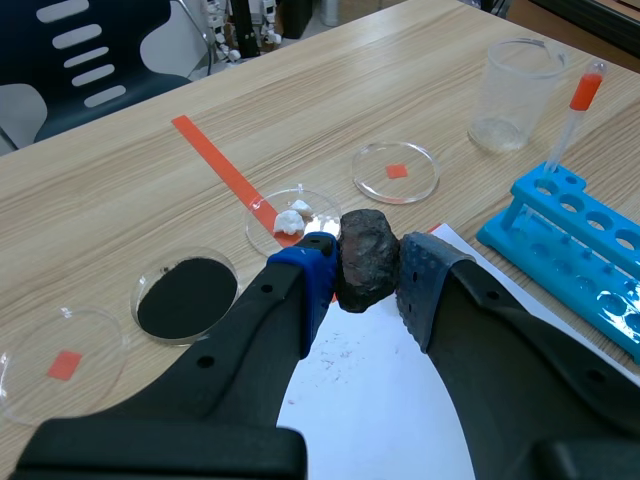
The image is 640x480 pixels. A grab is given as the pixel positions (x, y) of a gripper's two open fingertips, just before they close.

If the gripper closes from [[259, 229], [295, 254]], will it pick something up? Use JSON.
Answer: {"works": false, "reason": "slips"}

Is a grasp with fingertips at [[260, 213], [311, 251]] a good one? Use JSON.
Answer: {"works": true}

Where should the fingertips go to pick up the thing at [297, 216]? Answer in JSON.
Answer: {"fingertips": [[266, 214], [319, 235]]}

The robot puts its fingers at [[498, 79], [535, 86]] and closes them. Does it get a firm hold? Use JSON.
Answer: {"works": false, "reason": "misses"}

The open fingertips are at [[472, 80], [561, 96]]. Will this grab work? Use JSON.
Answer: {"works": true}

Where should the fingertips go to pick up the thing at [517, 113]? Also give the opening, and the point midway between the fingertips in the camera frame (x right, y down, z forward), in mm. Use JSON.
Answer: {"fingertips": [[473, 69], [564, 90]], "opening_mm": 90, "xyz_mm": [197, -171, 397]}

